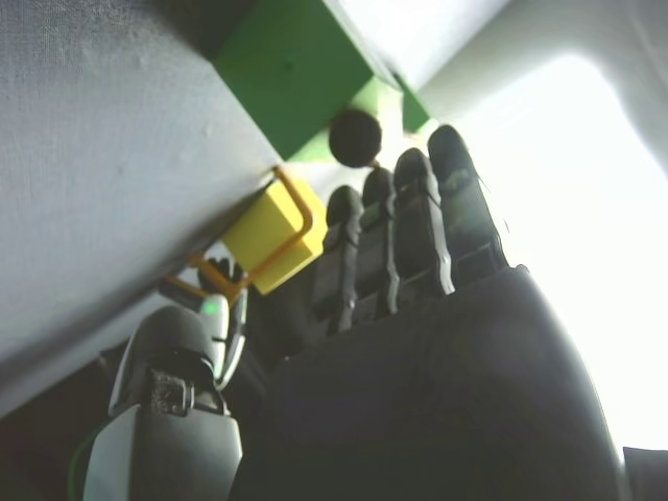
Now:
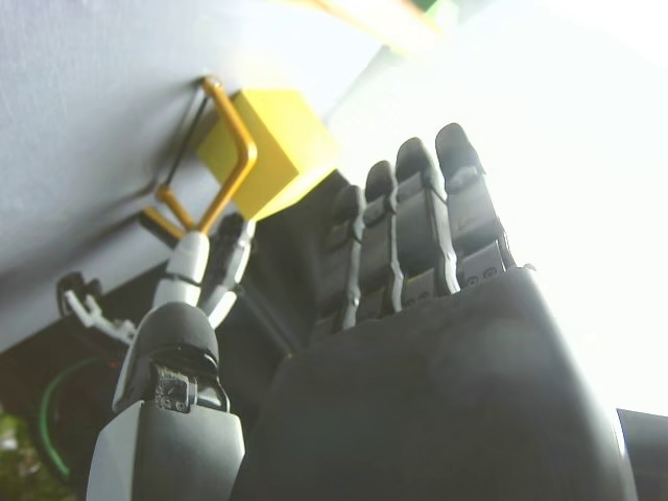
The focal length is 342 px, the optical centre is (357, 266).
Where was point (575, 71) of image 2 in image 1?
[528, 163]
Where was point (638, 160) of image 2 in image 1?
[583, 231]
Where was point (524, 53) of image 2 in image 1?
[487, 148]
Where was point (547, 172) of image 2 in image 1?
[510, 240]
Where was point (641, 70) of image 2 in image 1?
[580, 164]
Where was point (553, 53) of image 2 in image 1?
[510, 149]
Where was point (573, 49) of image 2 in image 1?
[526, 147]
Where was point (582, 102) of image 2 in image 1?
[536, 187]
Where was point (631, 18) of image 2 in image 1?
[570, 126]
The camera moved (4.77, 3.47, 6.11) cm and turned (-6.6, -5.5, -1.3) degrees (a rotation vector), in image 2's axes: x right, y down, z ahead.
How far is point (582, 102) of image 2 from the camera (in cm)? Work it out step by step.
Match in image 1: (536, 187)
Lens distortion: small
With the camera's turn undone = (536, 187) rotated by (6.6, 5.5, 1.3) degrees = (590, 143)
Parallax in y = 143 - 102 = 41 px
Pixels from centre = 143 - 266 = -123 px
Depth = (focal length * move down - pixels from centre * move ahead) / parallax = (342 * 3.47 - (-123) * 6.11) / 41 = (1186.74 - (-751.53)) / 41 = 1938.27 / 41 = 47.3 cm
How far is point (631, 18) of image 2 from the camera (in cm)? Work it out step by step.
Match in image 1: (570, 126)
Lens distortion: too large to triangulate
Depth by eye: about 39.3 cm
